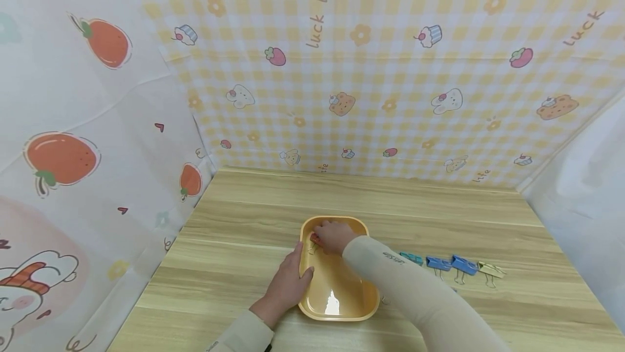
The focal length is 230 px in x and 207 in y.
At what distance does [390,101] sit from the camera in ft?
1.817

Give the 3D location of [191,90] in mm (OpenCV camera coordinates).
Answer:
(-313, -239, 574)

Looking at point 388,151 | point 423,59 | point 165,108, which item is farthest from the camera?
point 388,151

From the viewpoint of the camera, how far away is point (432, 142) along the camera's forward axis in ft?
2.112

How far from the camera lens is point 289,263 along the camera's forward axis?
0.464m

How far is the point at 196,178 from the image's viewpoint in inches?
26.66

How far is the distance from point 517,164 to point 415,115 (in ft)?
1.269

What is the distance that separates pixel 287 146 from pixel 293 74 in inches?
9.35

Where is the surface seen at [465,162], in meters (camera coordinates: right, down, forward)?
(0.453, -0.044, 0.692)

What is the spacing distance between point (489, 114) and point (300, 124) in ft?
1.580

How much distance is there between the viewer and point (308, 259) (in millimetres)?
551

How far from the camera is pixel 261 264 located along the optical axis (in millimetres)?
537

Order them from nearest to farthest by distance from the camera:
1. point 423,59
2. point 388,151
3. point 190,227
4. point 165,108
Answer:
point 423,59 → point 165,108 → point 190,227 → point 388,151

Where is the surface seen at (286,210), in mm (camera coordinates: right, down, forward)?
(-84, 110, 656)

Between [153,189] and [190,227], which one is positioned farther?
[190,227]

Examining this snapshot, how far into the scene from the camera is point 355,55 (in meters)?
0.484

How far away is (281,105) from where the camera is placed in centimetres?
59.0

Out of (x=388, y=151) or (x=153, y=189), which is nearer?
(x=153, y=189)

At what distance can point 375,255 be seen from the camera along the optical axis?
37.5cm

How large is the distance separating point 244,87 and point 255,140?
0.179 m

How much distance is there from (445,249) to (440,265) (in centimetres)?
6.1

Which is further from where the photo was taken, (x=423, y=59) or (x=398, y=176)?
(x=398, y=176)

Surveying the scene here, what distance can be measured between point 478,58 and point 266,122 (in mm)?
513
